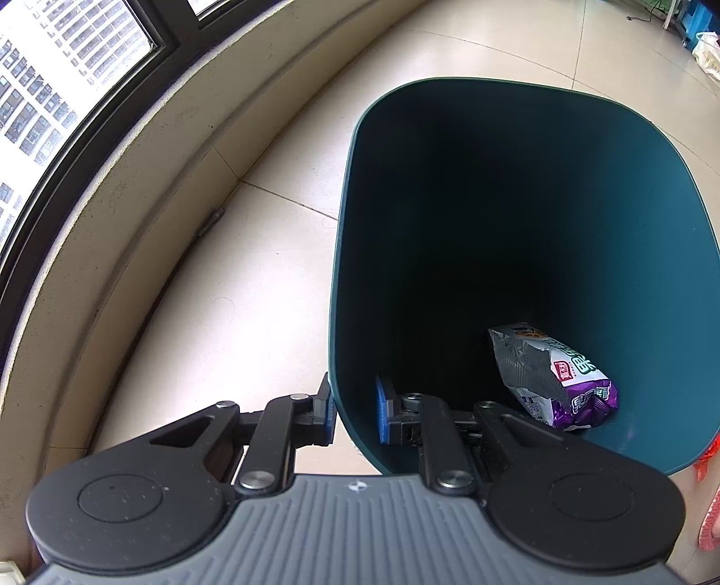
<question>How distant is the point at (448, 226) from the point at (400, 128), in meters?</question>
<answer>I'd say 0.115 m.</answer>
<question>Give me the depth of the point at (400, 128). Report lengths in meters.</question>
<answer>I'd say 0.172 m.</answer>
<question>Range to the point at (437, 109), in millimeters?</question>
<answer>Close to 171 mm.</answer>
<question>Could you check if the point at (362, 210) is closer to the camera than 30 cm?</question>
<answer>Yes.</answer>
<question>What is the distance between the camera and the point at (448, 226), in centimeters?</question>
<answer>The camera is 26.8 cm from the point at (448, 226).</answer>
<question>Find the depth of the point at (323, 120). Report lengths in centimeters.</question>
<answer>It's roughly 53.7 cm from the lens.</answer>
